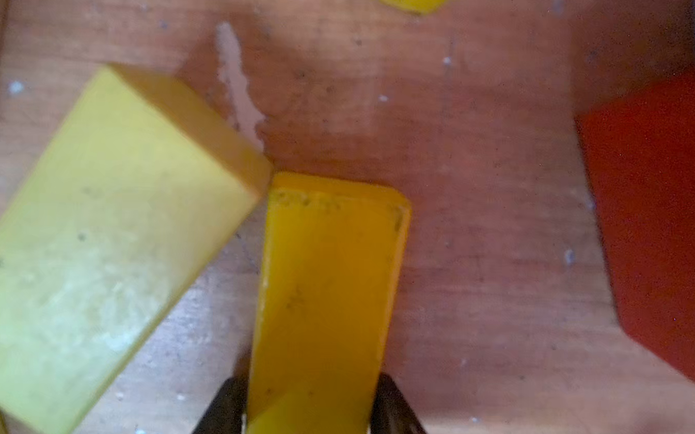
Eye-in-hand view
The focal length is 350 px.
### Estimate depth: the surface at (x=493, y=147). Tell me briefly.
Estimated at 8.7 cm.

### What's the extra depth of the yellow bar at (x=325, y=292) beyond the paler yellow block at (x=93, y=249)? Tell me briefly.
The gap is 2.3 cm.

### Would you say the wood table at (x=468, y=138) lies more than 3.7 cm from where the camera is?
Yes.

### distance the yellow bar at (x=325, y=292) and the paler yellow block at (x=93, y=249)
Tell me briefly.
Roughly 4.4 cm in a straight line.

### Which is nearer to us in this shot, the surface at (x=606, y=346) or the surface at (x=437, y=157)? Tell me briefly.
The surface at (x=437, y=157) is nearer the lens.

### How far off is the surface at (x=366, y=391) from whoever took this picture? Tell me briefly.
It's roughly 8.3 cm from the lens.

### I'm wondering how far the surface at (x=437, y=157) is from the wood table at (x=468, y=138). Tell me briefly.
I'd say 0.8 cm.

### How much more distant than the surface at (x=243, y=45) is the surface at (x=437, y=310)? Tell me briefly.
by 2.4 cm

